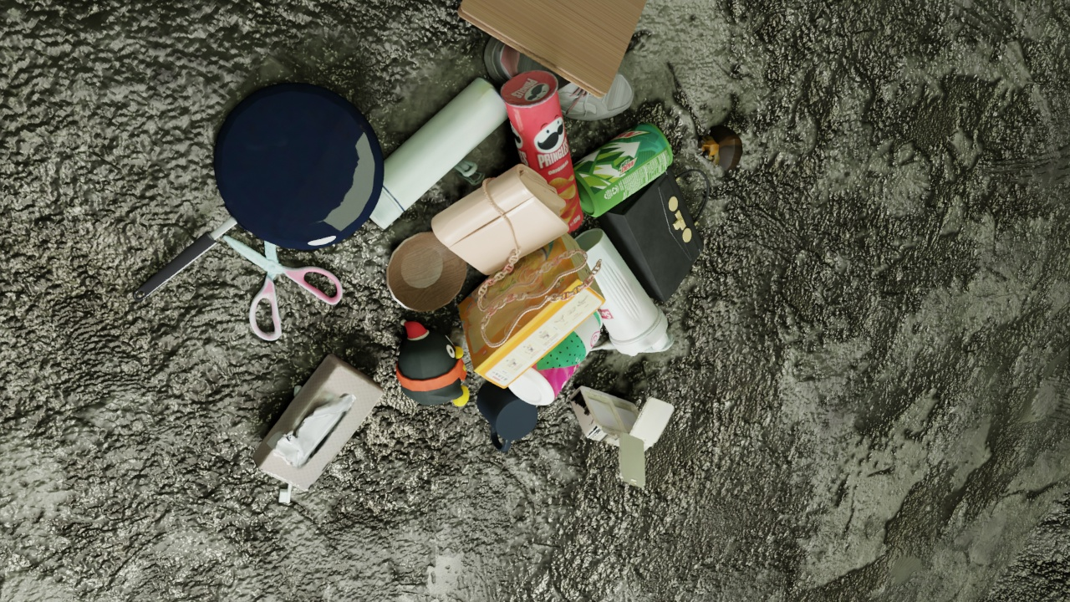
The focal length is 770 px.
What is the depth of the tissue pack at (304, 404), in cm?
105.6
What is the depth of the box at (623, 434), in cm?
123.0
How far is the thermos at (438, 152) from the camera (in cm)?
99.8
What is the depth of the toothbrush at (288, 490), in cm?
108.7
